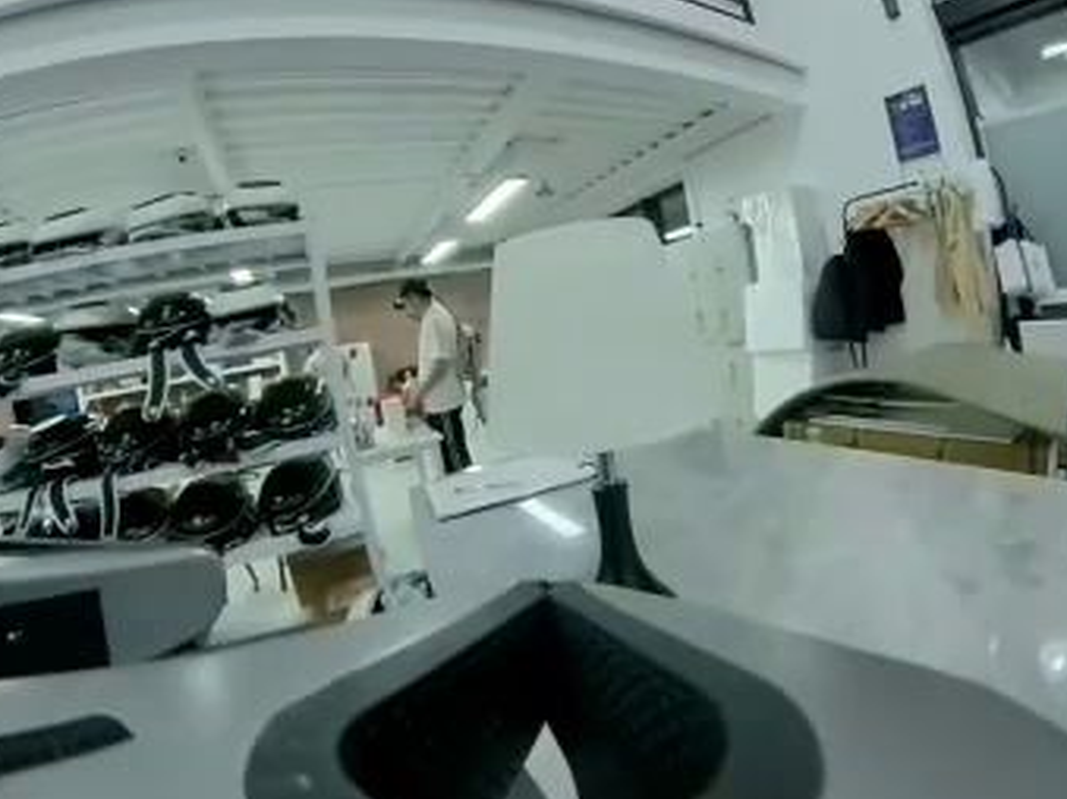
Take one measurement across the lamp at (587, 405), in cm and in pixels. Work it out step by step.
Actual size ≈ 18.0 cm
Edge pixels: (492, 405), (716, 405)
Apparent size = 716 - 492 = 224 px
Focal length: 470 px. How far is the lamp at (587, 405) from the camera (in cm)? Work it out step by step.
Distance from the camera = focal length · actual size / apparent size = 470 · 18.0 / 224 = 37.8 cm
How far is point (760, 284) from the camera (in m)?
3.27
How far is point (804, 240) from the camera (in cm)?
306.5
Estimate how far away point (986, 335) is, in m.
2.17
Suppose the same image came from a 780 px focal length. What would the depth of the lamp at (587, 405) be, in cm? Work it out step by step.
Distance from the camera = focal length · actual size / apparent size = 780 · 18.0 / 224 = 62.7 cm
